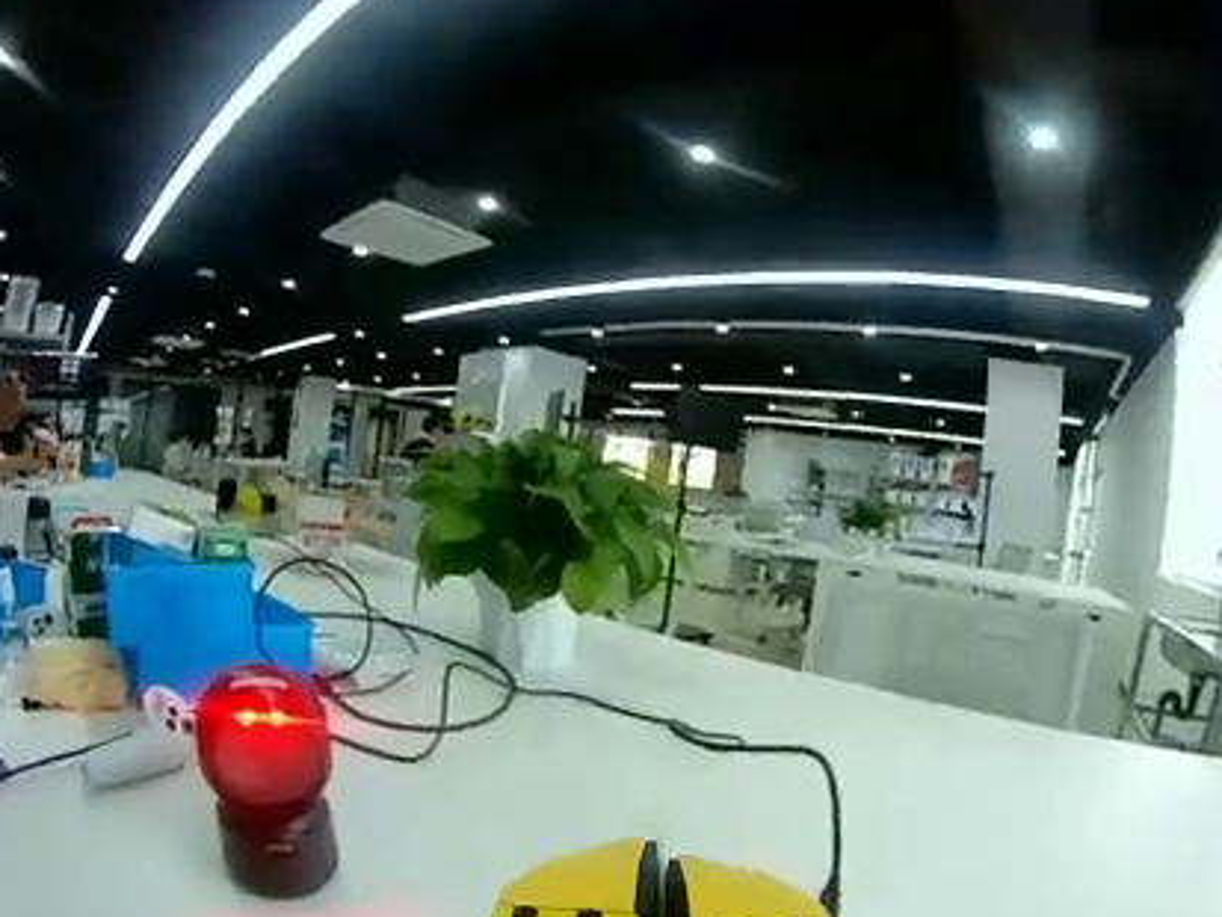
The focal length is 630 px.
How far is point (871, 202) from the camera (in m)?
2.976
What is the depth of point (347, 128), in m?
2.455
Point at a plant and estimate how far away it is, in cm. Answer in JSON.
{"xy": [528, 513], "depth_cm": 70.4}
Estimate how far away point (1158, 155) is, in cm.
180.4
